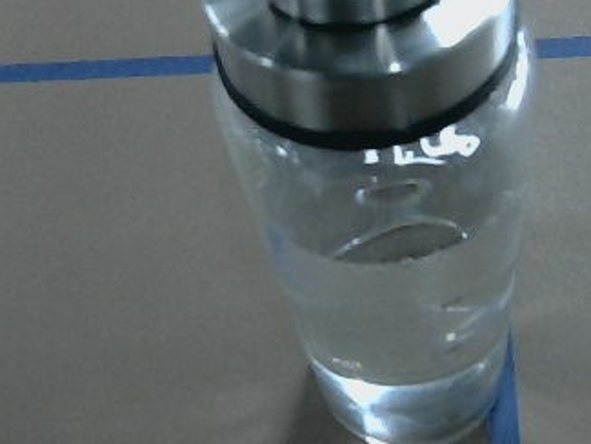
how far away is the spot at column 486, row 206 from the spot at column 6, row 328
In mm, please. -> Roughly 197 mm.
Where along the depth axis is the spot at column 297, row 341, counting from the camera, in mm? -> About 282 mm.
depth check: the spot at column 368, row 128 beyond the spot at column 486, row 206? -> no
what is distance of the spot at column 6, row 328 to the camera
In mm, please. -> Maybe 300 mm.
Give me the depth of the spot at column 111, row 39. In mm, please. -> Roughly 365 mm.
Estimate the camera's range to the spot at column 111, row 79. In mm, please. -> I'd say 353 mm.
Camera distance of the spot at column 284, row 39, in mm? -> 133 mm.
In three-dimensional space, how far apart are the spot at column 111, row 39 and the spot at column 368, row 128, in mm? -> 251 mm
